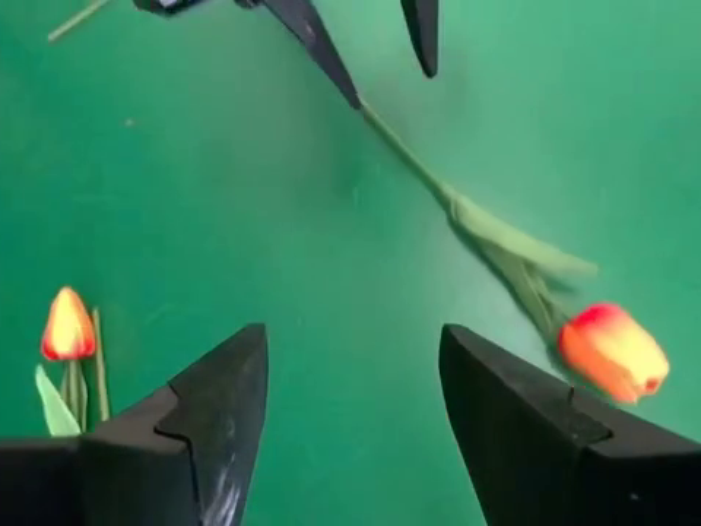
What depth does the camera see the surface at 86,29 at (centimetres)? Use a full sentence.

Looking through the camera, the surface at 86,29 is about 40.4 centimetres away.

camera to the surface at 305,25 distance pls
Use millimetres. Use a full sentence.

The surface at 305,25 lies at roughly 219 millimetres from the camera.

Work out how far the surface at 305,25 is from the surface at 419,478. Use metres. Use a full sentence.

The straight-line distance between the surface at 305,25 and the surface at 419,478 is 0.234 metres.

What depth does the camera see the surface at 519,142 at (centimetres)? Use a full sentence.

Measured from the camera, the surface at 519,142 is 30.0 centimetres away.

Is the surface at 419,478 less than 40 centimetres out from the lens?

yep

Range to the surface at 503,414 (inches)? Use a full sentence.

Looking through the camera, the surface at 503,414 is about 3.0 inches away.

